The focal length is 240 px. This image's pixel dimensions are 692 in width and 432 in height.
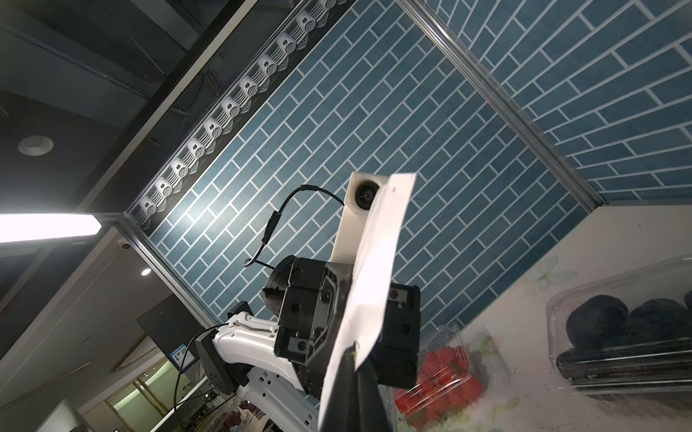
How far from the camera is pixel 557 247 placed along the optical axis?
0.617 m

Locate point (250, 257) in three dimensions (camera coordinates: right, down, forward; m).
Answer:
(-0.301, 0.096, 0.743)

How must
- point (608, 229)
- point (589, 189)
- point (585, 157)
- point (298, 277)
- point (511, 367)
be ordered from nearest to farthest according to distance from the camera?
point (298, 277)
point (511, 367)
point (608, 229)
point (585, 157)
point (589, 189)

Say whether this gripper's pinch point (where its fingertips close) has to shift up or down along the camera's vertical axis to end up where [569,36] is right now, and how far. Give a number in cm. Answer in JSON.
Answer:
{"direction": "up", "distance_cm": 37.0}

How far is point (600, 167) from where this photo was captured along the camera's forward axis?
0.580m

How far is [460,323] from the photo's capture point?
0.715m

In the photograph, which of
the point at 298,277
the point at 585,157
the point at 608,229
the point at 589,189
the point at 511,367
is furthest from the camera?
the point at 589,189

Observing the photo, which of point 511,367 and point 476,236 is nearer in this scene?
point 511,367

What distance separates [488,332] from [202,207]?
85.0 cm

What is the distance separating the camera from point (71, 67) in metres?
1.558

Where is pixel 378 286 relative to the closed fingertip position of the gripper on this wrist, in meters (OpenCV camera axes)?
(0.010, -0.029, -0.005)

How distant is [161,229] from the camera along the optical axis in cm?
75.7

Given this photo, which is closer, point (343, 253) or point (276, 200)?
point (343, 253)

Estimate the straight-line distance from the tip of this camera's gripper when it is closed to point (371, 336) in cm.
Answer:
1.8

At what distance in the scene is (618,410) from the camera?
12.29 inches

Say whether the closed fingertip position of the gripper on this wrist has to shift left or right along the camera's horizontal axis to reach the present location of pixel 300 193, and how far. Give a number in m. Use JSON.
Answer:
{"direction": "left", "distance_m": 0.144}

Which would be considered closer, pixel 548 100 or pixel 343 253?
pixel 343 253

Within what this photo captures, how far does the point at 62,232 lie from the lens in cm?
58.0

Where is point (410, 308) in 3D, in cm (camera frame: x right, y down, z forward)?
(4.6, 5.9, 18.3)

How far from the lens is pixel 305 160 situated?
2.346 ft

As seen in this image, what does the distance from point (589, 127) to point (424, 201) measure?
0.381 m

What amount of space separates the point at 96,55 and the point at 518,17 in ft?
7.974

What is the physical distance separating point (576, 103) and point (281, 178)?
0.725m

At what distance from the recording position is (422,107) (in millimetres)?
687

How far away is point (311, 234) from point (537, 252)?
2.122 ft

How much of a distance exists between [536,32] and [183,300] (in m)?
1.083

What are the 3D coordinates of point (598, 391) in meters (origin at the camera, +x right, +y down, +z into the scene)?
(0.310, 0.194, 0.301)
